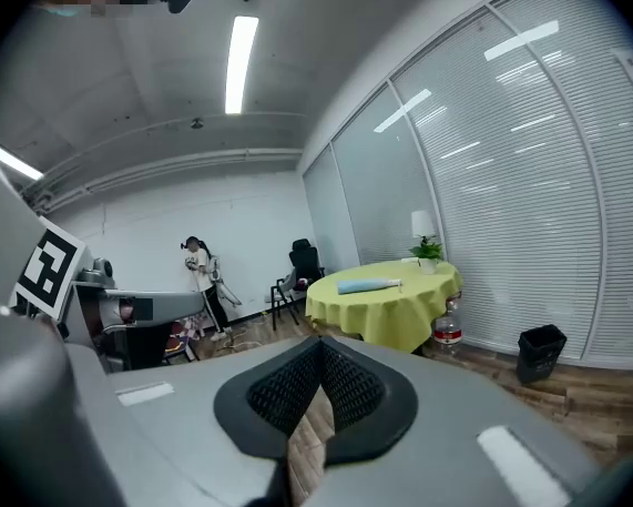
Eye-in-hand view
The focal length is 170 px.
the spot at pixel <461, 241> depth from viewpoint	98.0 cm
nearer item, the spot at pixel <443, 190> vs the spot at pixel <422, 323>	the spot at pixel <422, 323>
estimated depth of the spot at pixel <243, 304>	273.1 cm
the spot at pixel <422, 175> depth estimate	112.5 cm
